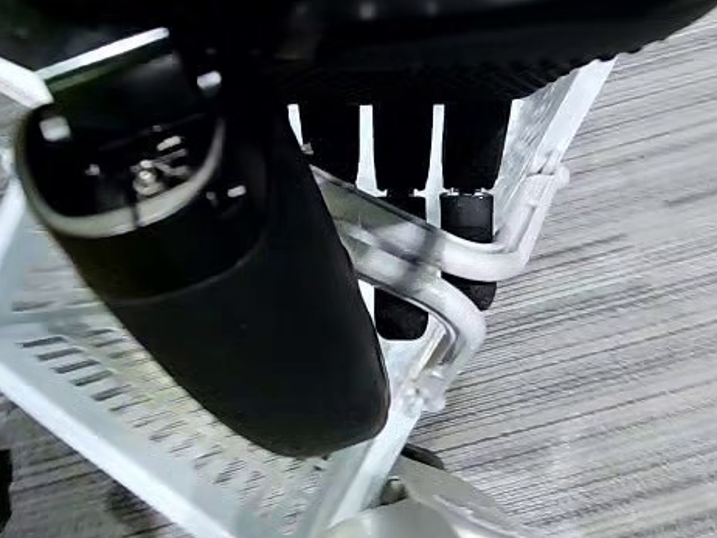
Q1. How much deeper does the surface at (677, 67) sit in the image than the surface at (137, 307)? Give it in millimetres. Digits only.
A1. 642

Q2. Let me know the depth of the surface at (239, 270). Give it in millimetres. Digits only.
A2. 61

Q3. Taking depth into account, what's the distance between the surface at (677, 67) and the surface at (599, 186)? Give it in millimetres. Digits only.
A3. 246

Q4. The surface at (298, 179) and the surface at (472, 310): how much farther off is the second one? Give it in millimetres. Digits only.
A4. 58

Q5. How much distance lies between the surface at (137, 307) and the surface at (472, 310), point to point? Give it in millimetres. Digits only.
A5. 84

